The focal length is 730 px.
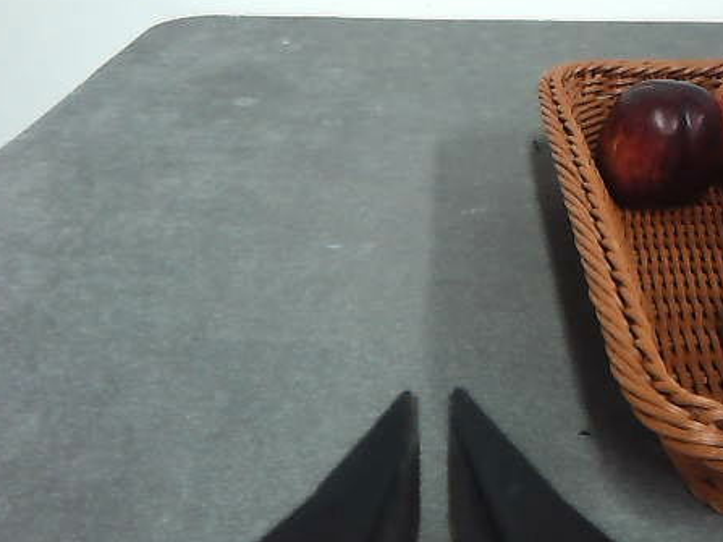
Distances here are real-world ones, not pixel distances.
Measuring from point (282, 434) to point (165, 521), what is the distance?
0.05m

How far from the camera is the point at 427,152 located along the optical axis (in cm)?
46.6

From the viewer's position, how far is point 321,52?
63.1 centimetres

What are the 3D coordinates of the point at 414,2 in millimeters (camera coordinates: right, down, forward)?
(51, -259, 695)

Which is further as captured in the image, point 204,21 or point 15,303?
point 204,21

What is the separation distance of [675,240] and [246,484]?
9.06 inches

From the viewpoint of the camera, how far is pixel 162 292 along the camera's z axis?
357 mm

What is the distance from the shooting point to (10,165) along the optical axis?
1.552ft

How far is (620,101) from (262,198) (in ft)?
0.67

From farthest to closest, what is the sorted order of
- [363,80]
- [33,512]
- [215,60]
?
[215,60] → [363,80] → [33,512]

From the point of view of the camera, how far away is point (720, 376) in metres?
0.28

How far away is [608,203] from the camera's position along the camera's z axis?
0.35 meters

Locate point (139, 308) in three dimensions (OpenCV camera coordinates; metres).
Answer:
(-0.100, 0.017, 0.347)

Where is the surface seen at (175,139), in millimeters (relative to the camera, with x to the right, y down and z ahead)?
(-122, -87, 496)

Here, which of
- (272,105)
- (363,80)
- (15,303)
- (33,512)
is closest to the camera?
(33,512)

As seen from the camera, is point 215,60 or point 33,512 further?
point 215,60

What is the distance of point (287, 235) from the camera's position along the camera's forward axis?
39.3cm

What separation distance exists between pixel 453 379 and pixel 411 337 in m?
0.03

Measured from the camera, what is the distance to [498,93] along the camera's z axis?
0.55 m

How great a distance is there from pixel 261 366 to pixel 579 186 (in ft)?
0.50

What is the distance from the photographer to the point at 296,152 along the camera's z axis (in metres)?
0.47

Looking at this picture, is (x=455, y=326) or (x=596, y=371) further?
(x=455, y=326)

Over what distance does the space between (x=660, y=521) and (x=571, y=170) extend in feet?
0.48
